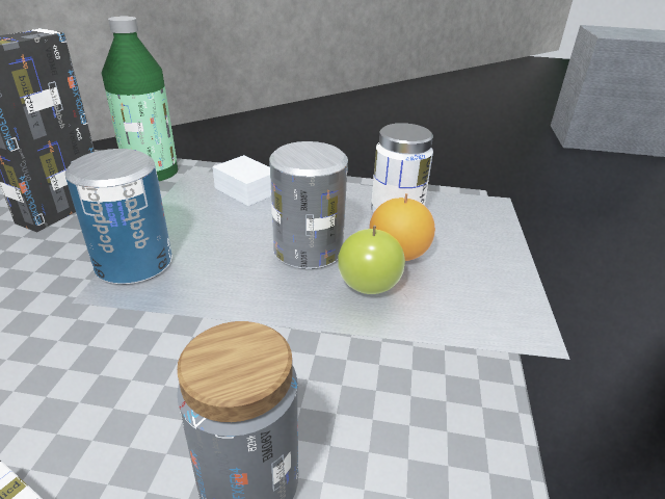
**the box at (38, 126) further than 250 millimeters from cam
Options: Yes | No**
Yes

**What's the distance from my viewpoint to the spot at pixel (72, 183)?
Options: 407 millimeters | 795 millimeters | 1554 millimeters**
407 millimeters

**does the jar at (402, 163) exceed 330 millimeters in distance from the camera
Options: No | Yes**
Yes

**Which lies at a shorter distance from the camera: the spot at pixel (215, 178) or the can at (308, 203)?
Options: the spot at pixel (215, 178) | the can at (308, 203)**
the can at (308, 203)

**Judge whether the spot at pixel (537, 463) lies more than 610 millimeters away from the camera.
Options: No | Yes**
No

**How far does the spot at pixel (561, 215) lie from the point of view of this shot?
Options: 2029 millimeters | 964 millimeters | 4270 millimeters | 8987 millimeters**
2029 millimeters

